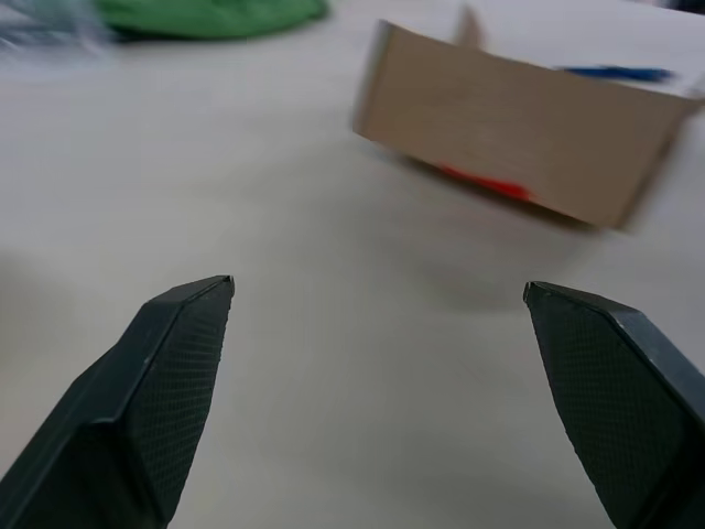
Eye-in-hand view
Question: Compared with the spot at pixel 648,413, is the spot at pixel 203,282 farther from the camera?
Answer: Yes.

Question: Any idea how far the spot at pixel 602,405 is from the spot at pixel 648,413? Roughly is fine.
Answer: 1 centimetre.

Question: Depth of the spot at pixel 602,405 from the viewer? Roughly is fine.
Answer: 7 centimetres.

Question: How far does the camera sit from the spot at pixel 207,342? Roughly is fine.
Answer: 9 centimetres.

Question: Find the depth of the spot at pixel 651,473. Roughly is fine.
Answer: 6 centimetres.

Question: Tell me how far into the scene the spot at pixel 128,335 sits, measured from the camera. Roughly is fine.
Answer: 7 centimetres.

